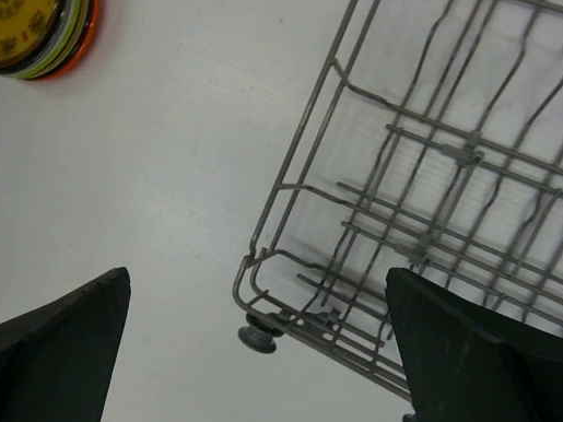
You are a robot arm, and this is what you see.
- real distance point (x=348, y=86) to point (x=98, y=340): 10.4 inches.
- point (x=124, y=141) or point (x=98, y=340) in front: Point (x=98, y=340).
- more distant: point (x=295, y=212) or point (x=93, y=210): Point (x=93, y=210).
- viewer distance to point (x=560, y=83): 12.1 inches.
